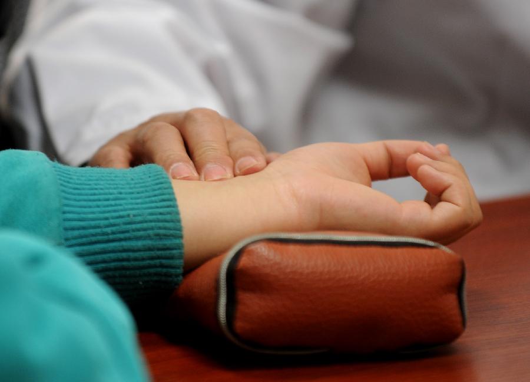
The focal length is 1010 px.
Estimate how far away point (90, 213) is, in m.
0.57
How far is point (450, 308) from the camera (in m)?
0.55
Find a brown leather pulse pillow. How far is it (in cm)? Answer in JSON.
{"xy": [328, 294], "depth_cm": 52.7}
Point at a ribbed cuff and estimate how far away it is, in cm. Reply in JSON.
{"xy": [123, 227], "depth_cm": 57.4}
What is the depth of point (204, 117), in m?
0.72
